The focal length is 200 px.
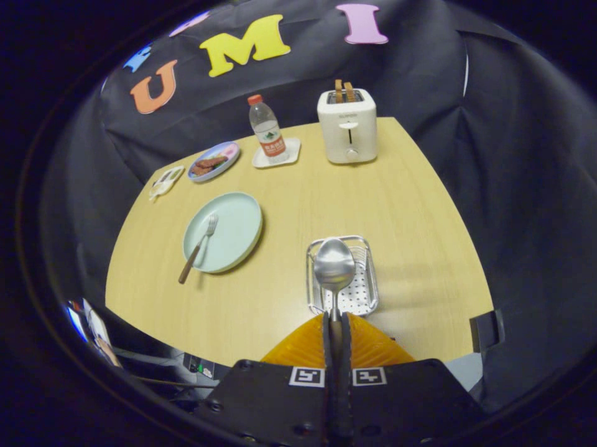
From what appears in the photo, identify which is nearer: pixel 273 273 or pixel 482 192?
pixel 273 273

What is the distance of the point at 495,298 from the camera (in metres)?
0.496

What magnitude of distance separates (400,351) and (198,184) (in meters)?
0.704

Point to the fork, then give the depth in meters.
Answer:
[193, 255], 0.369 meters

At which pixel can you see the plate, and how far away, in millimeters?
[234,233], 421 millimeters

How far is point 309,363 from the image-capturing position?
7.1 centimetres

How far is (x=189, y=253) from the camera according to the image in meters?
0.401

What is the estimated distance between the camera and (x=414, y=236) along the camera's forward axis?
0.307 m

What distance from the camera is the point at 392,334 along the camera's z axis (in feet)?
0.699

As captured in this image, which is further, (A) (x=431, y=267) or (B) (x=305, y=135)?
(B) (x=305, y=135)

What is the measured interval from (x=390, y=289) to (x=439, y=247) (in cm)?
12.5

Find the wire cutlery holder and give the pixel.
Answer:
(360, 288)

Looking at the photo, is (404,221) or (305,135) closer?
(404,221)

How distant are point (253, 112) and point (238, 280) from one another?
0.412 meters

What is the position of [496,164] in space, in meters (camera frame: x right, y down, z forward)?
(0.691, -0.264, 0.416)

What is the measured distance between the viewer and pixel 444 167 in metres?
0.776

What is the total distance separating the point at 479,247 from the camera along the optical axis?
62.1 centimetres

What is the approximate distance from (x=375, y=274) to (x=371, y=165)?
1.019 ft

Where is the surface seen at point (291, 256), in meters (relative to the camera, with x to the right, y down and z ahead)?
(-0.013, 0.065, 0.350)

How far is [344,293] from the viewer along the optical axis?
276 millimetres
